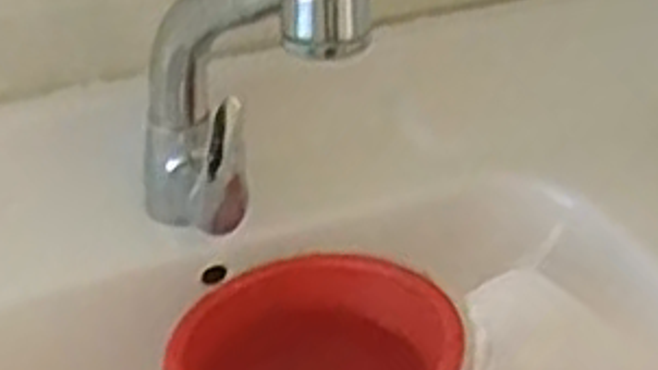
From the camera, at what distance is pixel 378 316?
0.868 metres

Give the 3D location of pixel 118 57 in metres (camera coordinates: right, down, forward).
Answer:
(-0.153, -0.093, 0.936)

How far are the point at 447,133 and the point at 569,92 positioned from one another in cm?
10.7

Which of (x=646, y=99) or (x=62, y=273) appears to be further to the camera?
(x=646, y=99)

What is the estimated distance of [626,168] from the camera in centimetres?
100.7

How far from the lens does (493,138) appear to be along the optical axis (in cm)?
100.6

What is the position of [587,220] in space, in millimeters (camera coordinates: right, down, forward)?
(205, 28, 998)

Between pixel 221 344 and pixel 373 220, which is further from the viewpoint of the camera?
pixel 373 220

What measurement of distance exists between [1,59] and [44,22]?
41 millimetres

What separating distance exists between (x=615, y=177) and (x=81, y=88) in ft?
1.379

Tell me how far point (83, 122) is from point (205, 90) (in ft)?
0.342

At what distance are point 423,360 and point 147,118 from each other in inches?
10.44

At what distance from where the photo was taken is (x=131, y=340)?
920 mm

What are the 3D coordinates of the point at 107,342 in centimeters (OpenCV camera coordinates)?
(-16.0, 11.4, 91.7)

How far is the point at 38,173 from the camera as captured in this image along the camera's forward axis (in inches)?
36.66

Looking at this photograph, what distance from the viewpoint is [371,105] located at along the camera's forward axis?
990mm

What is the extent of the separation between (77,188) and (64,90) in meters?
0.072

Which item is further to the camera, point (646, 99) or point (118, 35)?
point (646, 99)

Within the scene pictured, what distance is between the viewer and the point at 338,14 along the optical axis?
74.8 centimetres

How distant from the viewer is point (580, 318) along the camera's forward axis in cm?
45.7

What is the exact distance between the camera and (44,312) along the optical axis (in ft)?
2.991
